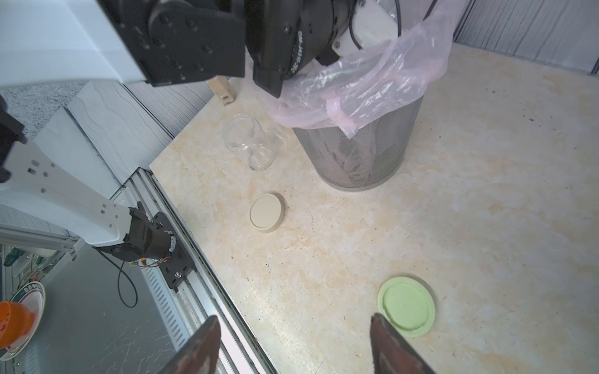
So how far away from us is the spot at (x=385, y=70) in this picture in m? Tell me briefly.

0.163 m, roughly.

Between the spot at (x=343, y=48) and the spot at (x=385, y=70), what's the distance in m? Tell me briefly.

It comes to 0.067 m.

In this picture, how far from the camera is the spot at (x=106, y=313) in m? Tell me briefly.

The depth is 0.488 m.

